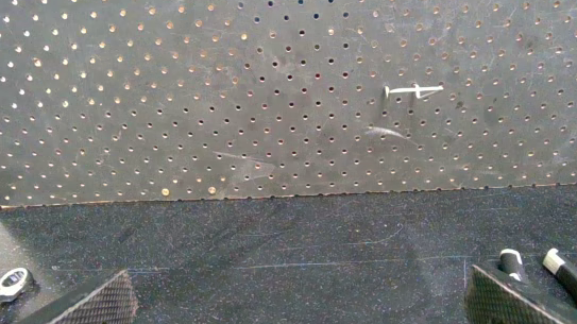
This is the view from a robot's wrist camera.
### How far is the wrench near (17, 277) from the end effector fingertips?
32.1 centimetres

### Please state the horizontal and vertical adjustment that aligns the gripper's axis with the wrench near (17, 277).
24.9 centimetres to the left, then 15.1 centimetres down

